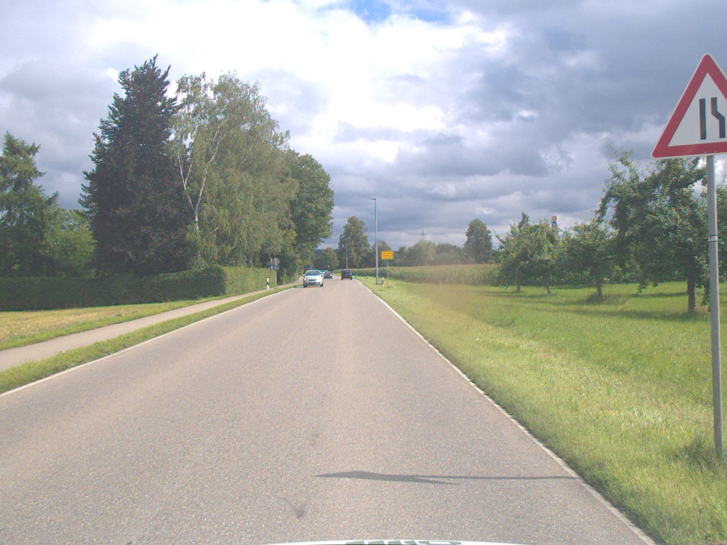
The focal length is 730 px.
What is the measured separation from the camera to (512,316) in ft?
70.8

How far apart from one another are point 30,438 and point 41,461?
32.2 inches

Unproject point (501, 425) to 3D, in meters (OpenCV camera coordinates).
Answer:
(1.36, 1.44, 7.23)

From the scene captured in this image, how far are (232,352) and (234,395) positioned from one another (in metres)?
4.78

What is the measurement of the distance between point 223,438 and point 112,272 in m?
59.7

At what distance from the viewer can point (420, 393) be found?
9.03m

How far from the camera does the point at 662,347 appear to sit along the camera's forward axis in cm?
1448

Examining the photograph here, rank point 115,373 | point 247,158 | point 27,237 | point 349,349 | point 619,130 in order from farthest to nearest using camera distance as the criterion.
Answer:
point 247,158 → point 27,237 → point 349,349 → point 115,373 → point 619,130

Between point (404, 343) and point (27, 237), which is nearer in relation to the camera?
point (404, 343)

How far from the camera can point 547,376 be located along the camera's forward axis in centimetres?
1039

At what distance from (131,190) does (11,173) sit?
1366cm

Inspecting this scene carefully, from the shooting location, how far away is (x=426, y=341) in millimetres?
15342

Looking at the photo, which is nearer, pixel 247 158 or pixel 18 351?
pixel 18 351

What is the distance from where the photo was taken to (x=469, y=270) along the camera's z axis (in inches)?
2984

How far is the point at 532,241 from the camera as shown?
48.8 metres

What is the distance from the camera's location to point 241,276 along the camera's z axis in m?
70.1

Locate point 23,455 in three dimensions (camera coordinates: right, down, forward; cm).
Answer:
(-282, 145, 609)

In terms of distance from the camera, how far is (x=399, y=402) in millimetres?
8398

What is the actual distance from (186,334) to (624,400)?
11.9 m

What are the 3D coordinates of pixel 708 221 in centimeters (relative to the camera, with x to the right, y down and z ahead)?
(1325, -186, 2813)

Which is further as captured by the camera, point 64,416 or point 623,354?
point 623,354

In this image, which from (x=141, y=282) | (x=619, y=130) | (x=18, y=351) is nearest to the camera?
(x=619, y=130)

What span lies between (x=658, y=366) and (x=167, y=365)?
315 inches
